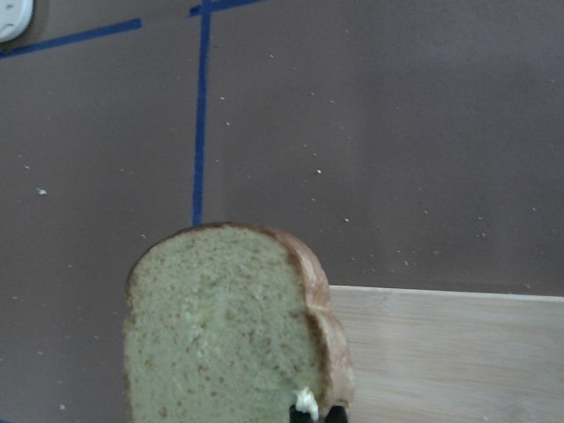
* **farther from viewpoint pixel (479,369) vs pixel (426,45):** pixel (426,45)
* **lens-to-pixel (443,196) distance:** 28.1 cm
* **excess range of pixel (157,152) relative to pixel (326,129):** 5.6 cm
* **camera depth of pixel (87,25):** 41.8 cm
